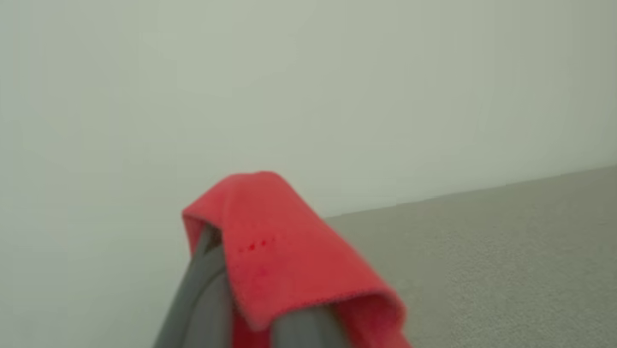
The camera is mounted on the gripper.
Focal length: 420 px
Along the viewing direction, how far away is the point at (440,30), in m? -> Looks like 0.612 m.
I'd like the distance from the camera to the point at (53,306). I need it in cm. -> Estimated at 60.5 cm.
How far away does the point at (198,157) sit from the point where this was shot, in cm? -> 58.1 cm, roughly.
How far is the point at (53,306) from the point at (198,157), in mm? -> Somewhere around 339 mm.
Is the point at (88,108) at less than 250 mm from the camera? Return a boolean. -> false
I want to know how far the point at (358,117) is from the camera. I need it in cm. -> 62.8 cm or so.
